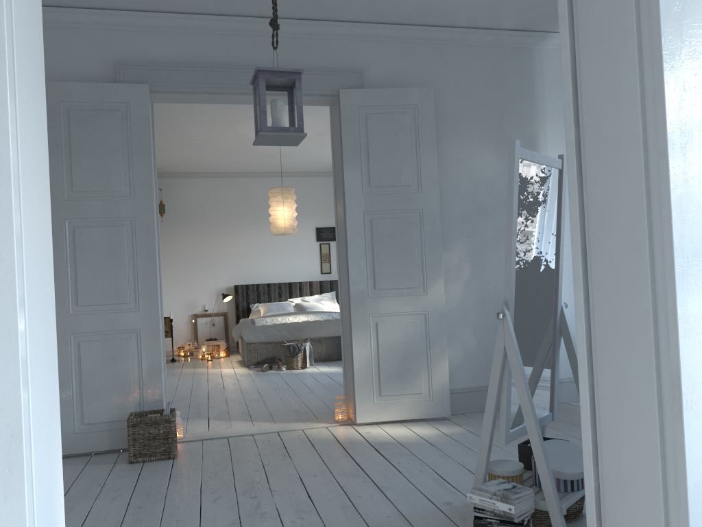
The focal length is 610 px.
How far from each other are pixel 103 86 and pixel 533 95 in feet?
10.1

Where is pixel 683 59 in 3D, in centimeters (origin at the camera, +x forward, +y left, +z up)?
(130, -71, 46)

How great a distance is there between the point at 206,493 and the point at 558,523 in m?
1.69

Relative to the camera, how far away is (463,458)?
132 inches

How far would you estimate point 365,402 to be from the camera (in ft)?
13.9

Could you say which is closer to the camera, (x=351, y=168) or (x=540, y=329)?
(x=540, y=329)

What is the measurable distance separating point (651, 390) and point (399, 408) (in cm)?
296

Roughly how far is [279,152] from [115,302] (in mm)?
4860

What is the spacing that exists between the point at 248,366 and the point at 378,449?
432 cm

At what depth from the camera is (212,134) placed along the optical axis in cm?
718

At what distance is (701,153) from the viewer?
1.30 metres

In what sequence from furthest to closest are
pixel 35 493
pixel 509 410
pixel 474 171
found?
pixel 474 171 → pixel 509 410 → pixel 35 493

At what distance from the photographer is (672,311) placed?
1310 millimetres

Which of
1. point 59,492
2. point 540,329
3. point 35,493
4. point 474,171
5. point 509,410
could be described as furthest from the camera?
point 474,171

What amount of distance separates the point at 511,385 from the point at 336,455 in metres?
1.53

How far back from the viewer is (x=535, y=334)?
8.06 feet

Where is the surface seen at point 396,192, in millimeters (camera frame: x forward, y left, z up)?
(4265, -320, 576)

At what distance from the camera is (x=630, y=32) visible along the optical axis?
1.40m

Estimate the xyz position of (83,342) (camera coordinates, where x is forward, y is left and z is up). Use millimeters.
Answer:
(3811, 1674, -426)

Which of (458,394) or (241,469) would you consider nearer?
(241,469)

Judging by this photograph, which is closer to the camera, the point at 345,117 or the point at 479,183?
the point at 345,117

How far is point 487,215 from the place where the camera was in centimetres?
456

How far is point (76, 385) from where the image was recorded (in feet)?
12.5
